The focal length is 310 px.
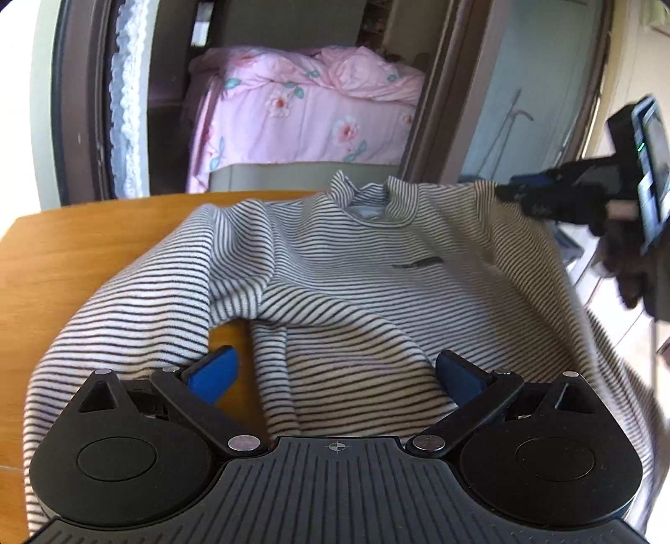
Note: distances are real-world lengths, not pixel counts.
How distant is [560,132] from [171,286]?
5.021ft

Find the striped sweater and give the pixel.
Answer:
(356, 267)

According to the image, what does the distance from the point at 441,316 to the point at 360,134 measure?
3.935 ft

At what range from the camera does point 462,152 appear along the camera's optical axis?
0.700 m

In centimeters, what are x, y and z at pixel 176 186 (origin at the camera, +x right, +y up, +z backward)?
(-77.9, 43.7, -134.2)

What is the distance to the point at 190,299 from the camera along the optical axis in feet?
0.398

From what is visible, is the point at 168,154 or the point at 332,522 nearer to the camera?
the point at 332,522

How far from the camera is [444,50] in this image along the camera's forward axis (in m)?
0.568

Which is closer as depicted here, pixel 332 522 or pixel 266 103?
pixel 332 522

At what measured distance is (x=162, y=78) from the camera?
8.396 ft

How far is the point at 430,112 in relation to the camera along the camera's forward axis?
662mm

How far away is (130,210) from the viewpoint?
249mm

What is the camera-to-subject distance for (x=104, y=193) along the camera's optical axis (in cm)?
47.0

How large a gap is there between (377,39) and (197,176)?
3.161 metres

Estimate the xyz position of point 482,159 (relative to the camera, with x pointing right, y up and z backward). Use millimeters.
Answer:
(725, 579, -1356)

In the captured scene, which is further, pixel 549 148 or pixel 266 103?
pixel 549 148

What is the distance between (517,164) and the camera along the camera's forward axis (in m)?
1.227

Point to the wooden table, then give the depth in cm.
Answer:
(83,247), 19.5 cm

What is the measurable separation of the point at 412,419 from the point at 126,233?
252 mm
